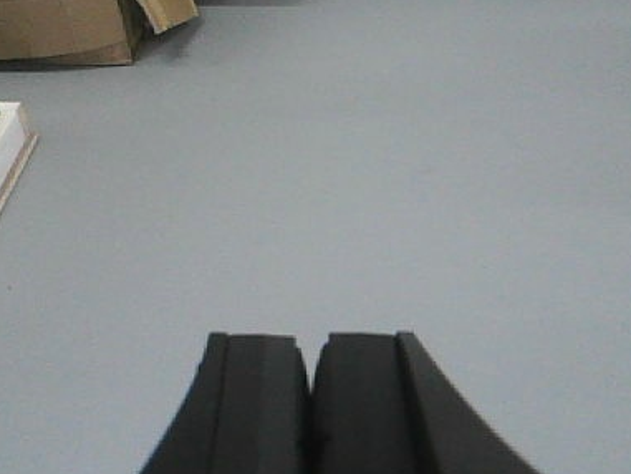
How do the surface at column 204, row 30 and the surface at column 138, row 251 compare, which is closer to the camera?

surface at column 138, row 251

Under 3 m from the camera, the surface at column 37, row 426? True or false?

true

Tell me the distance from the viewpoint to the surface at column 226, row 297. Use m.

1.39

